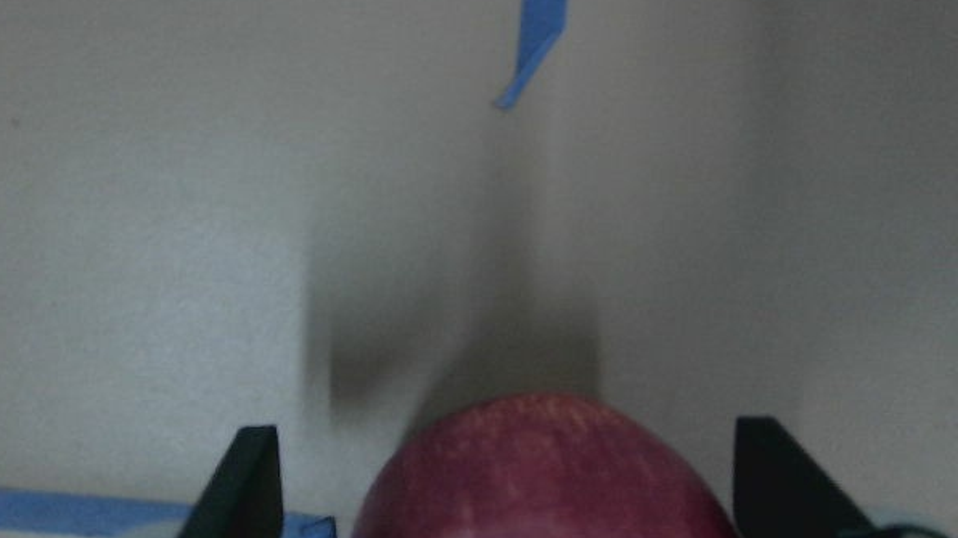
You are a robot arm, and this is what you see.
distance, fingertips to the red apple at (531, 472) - 3.1 cm
